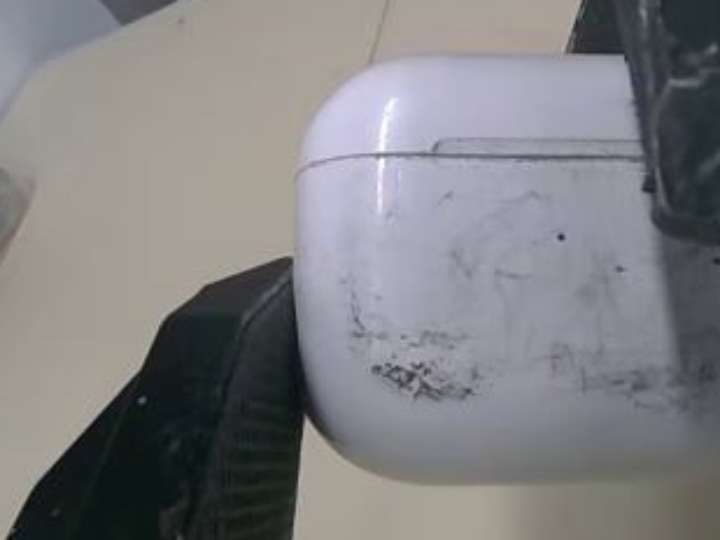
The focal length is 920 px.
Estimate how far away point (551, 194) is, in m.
0.085
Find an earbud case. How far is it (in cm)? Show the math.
Pixel: (546, 268)
Endpoints: (544, 57), (551, 483)
Span in the image = √((551 − 544)² + (483 − 57)²) = 426 px
Physical span ≈ 4.1 cm
Distance = focal length × physical span / span in the image = 920 × 4.1 / 426 = 8.9 cm
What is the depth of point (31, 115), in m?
0.691
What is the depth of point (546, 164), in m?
0.086
